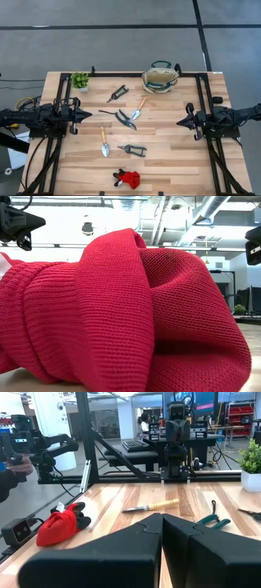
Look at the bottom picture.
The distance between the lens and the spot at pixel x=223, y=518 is 1.4 ft.
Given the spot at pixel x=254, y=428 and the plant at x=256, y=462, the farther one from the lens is the spot at pixel x=254, y=428.
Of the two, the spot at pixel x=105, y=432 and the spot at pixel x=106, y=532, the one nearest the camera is the spot at pixel x=106, y=532.
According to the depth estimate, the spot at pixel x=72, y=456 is 13.6 ft from the camera.
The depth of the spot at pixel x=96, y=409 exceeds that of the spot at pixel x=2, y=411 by 3.2 ft.
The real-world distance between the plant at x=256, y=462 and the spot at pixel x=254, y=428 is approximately 15.7 ft.
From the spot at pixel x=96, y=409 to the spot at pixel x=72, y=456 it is 4.6 ft.
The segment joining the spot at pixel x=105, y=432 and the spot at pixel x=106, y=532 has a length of 15.0 ft.
